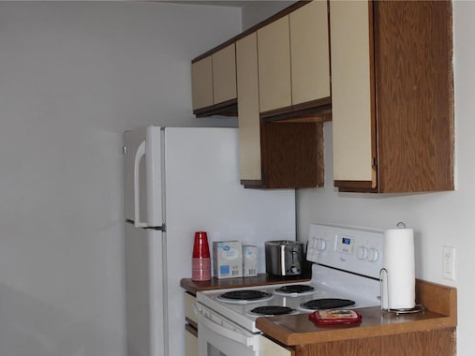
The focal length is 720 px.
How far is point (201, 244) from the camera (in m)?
3.506
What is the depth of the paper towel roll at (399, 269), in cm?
261.7
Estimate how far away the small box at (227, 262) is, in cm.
356.4
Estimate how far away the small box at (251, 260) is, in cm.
361.1
